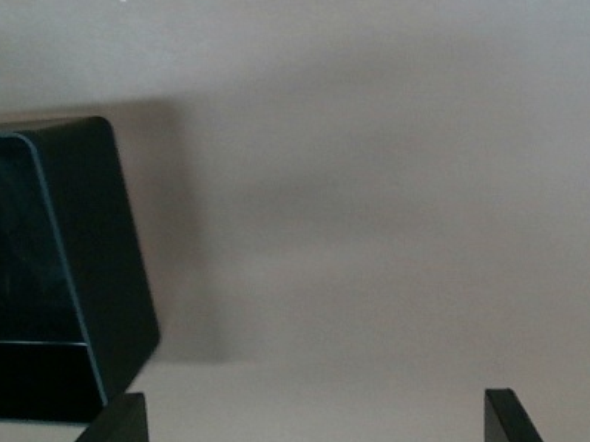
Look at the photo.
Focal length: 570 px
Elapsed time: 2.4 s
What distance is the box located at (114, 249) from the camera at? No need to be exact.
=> 474mm
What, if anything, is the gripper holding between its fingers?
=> Nothing
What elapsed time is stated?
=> 2.4 s
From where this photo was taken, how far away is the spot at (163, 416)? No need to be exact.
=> 595mm
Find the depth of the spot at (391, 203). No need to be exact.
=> 448mm
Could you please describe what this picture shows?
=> A dark, open, box-like object with rounded corners stands at the left on a plain, pale surface, with the dark tips of a gripper visible at the bottom edge.
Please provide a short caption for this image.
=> Wrist-camera view of a pale surface
